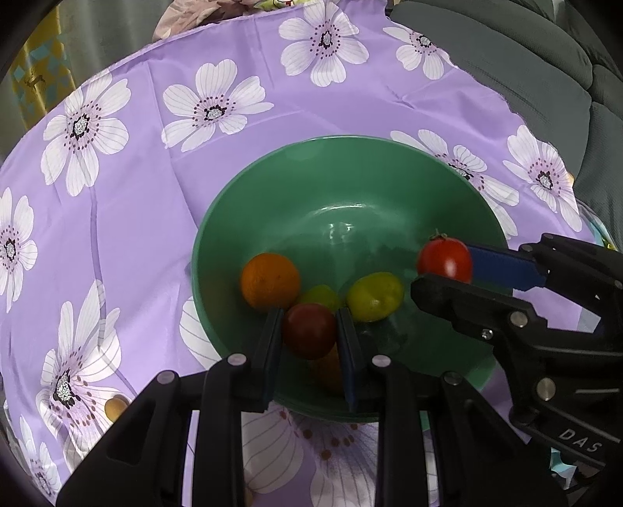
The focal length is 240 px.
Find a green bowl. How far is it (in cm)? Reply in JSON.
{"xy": [351, 176], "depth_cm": 20.6}
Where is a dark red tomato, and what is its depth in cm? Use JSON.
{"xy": [310, 332], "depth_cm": 10.2}
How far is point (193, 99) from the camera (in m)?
0.37
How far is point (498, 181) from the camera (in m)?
0.29
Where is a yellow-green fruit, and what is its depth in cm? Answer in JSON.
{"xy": [375, 296], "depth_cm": 15.7}
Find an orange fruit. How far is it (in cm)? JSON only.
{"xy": [270, 281], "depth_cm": 15.9}
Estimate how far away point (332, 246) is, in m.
0.21
